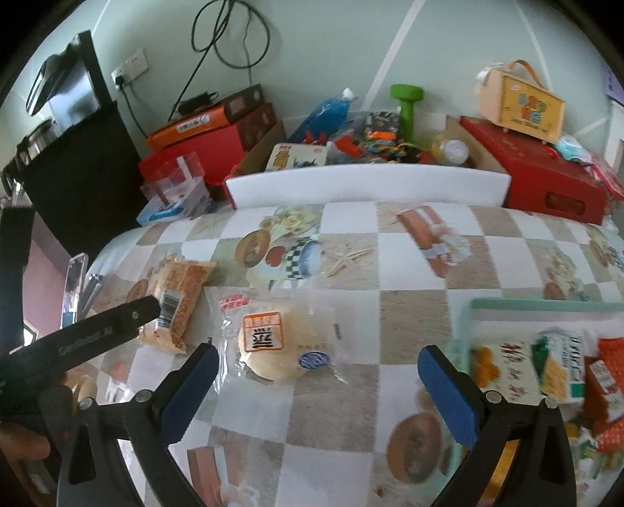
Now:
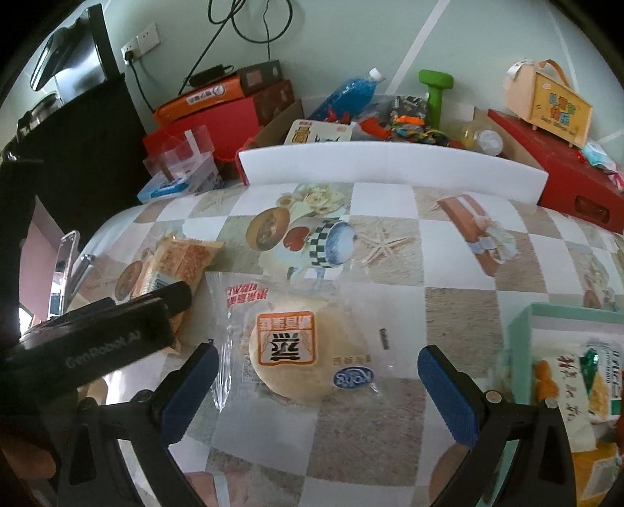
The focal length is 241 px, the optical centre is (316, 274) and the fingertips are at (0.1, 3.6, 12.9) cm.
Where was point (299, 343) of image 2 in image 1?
[271, 334]
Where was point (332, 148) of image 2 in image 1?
[306, 174]
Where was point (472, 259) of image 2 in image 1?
[425, 264]
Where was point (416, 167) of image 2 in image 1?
[381, 185]
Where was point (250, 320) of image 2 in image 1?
[238, 321]
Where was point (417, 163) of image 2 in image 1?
[383, 181]
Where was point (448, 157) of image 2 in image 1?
[410, 172]
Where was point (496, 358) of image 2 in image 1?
[445, 347]
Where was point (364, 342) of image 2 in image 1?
[321, 334]
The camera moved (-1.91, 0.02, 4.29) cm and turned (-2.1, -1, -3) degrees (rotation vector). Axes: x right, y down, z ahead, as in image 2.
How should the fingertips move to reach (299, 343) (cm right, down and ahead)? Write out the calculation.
Match in image 1: (271, 334)
Lens distortion: small
Without the rotation = (271, 334) rotated by (2.1, 1, 3) degrees = (273, 322)
Disparity in x = 273 - 299 = -26 px
Pixels from centre = 273 - 316 = -43 px
Depth = (focal length * move right - pixels from centre * move ahead) / disparity = (241 * (-1.91) - (-43) * 4.29) / (-26) = (-460.31 - (-184.47)) / (-26) = -275.84 / (-26) = 10.6 cm
Right of the camera = (x - centre x) * depth / focal length = (299 - 316) * 10.6 / 241 = -0.7 cm
Down from the camera = (y - centre y) * depth / focal length = (343 - 274) * 10.6 / 241 = 3.0 cm
Offset = (right, down, depth) - fingertips = (-0.7, 3.0, 10.6) - (0.1, 3.6, 12.9) = (-0.8, -0.6, -2.3) cm
Between the fingers? maybe
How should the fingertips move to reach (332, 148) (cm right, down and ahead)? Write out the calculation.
Match in image 1: (306, 174)
Lens distortion: too large to triangulate
Estimated depth ≈ 23.9 cm
Right of the camera ≈ 1.8 cm
Down from the camera ≈ -14.0 cm
Offset = (right, down, depth) - fingertips = (1.8, -14.0, 23.9) - (0.1, 3.6, 12.9) = (1.7, -17.6, 11.0) cm
Between the fingers? no
